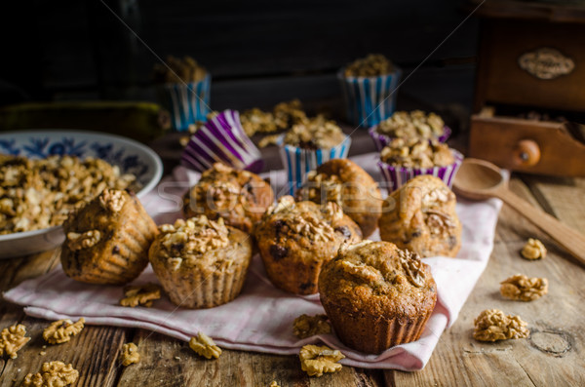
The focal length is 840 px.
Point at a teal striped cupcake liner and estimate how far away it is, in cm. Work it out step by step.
Pixel: (308, 160)
Endpoints: (285, 169), (350, 144)
Size in pixels = √((350 - 285)² + (169 - 144)²) = 70 px
Physical size ≈ 6.0 cm
Distance = focal length · physical size / size in pixels = 840 · 6.0 / 70 = 72.0 cm
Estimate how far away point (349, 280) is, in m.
0.517
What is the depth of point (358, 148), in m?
0.822
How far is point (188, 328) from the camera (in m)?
0.551
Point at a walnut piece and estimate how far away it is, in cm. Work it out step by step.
Pixel: (498, 327)
Endpoints: (475, 325), (529, 330)
Size in pixels = √((529 - 475)² + (330 - 325)²) = 54 px
Physical size ≈ 3.5 cm
Distance = focal length · physical size / size in pixels = 840 · 3.5 / 54 = 54.4 cm
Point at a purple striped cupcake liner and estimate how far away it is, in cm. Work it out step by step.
Pixel: (410, 173)
Endpoints: (383, 176), (458, 168)
Size in pixels = √((458 - 383)² + (176 - 168)²) = 75 px
Physical size ≈ 6.1 cm
Distance = focal length · physical size / size in pixels = 840 · 6.1 / 75 = 68.3 cm
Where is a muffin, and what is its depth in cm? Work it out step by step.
Pixel: (377, 295)
Endpoints: (319, 282), (433, 308)
Size in pixels = √((433 - 319)² + (308 - 282)²) = 117 px
Physical size ≈ 7.2 cm
Distance = focal length · physical size / size in pixels = 840 · 7.2 / 117 = 51.7 cm
